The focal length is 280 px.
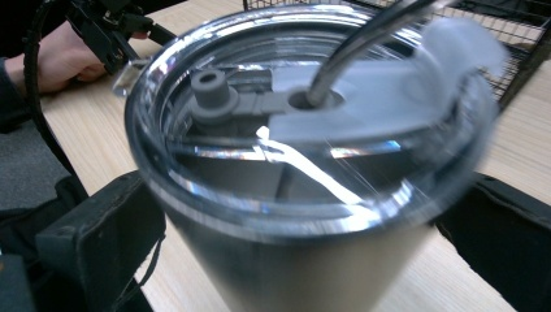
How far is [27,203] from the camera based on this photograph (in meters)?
1.09

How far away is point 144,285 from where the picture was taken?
197mm

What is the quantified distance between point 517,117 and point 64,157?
490 mm

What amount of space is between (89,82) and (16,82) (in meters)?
0.07

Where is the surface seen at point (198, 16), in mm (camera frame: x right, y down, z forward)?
(-140, -258, 515)

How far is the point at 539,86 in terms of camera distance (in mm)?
324

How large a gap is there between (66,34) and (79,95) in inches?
2.96

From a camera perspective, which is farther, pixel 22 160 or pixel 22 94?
pixel 22 160

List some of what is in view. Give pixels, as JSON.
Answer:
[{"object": "straw", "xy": [363, 44]}, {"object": "tumbler", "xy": [306, 259]}]

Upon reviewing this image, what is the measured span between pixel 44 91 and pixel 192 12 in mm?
290

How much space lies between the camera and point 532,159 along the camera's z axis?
0.831 ft

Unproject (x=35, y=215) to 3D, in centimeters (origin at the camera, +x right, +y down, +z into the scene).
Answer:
(-25.1, 6.1, 29.4)

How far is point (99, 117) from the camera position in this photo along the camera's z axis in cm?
33.1

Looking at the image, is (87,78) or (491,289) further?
(87,78)

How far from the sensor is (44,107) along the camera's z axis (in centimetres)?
35.0

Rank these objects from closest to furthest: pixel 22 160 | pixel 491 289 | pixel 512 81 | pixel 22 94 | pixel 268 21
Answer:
pixel 268 21 < pixel 491 289 < pixel 512 81 < pixel 22 94 < pixel 22 160

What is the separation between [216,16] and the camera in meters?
0.51

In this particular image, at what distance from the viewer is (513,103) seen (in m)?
0.31
